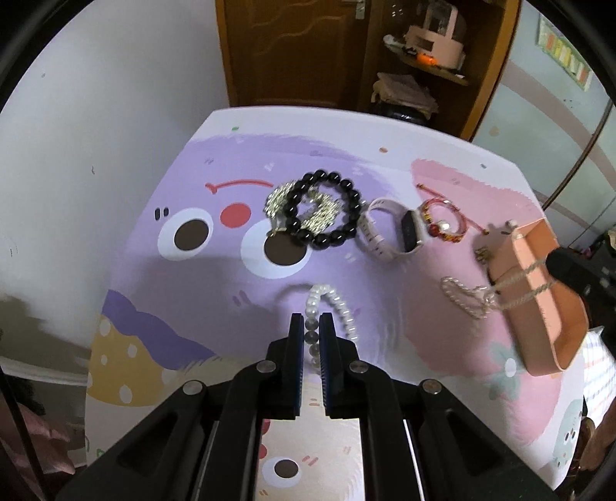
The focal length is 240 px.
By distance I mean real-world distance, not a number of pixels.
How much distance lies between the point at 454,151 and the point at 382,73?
1.106 meters

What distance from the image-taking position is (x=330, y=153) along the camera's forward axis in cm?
29.5

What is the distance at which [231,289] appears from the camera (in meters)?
0.201

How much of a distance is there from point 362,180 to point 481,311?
20.4 cm

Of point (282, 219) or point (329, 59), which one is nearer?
point (282, 219)

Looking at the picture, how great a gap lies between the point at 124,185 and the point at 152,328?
0.789 meters

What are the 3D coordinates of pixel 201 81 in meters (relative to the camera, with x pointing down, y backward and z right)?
(-0.973, -0.911, -0.568)

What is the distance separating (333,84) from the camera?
3.851 feet

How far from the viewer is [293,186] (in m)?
0.256

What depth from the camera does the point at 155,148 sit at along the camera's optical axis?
2.533 ft

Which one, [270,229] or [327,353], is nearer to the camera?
[327,353]

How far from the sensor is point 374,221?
0.241 meters

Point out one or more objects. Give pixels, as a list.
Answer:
- pearl bracelet (334, 305)
- pearl necklace (468, 297)

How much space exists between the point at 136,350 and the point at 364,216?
24.6cm

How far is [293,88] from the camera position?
1224 mm

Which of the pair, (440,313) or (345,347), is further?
(440,313)

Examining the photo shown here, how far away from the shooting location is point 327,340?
98 mm

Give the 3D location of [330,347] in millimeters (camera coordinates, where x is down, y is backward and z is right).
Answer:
(35, -93, 10)
